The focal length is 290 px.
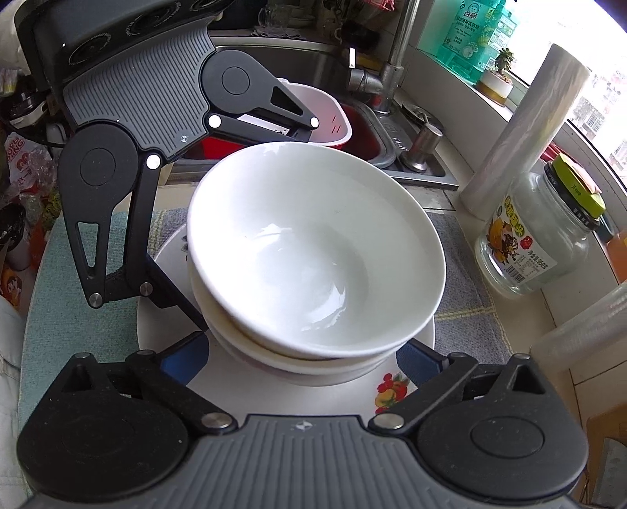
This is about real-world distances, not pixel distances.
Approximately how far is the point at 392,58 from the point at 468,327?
41.1 cm

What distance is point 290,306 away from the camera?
0.127 m

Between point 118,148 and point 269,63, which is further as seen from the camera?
point 269,63

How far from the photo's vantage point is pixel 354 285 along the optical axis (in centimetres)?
13.5

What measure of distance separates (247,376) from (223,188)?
0.104 meters

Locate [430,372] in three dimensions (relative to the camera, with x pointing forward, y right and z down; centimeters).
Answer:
(9.5, 4.7, 3.9)

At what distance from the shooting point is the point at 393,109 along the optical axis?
44.9cm

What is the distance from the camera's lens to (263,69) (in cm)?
14.1

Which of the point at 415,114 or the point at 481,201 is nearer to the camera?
the point at 481,201

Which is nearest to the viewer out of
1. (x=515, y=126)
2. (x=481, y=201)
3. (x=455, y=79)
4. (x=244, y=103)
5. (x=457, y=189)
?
(x=244, y=103)

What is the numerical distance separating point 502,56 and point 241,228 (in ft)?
1.715

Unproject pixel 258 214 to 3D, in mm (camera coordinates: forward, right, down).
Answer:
(133, -21, -25)

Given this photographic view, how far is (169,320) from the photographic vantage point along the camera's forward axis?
150 mm

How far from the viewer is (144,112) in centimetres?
10.9

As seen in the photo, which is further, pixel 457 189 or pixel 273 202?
pixel 457 189

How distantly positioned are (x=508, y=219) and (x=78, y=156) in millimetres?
328

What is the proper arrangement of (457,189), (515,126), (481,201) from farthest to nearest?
1. (457,189)
2. (481,201)
3. (515,126)

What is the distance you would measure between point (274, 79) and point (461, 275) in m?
0.242

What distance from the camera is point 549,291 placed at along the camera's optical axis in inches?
10.60

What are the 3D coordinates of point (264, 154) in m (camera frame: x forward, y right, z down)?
(0.122, -0.017, -0.051)

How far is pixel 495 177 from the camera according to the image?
282mm

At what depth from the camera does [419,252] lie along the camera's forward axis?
0.117 m

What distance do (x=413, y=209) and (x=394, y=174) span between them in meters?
0.216
